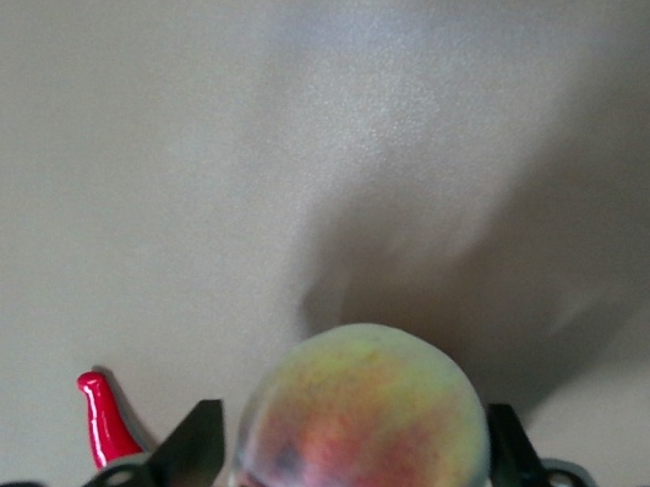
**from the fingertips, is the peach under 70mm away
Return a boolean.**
true

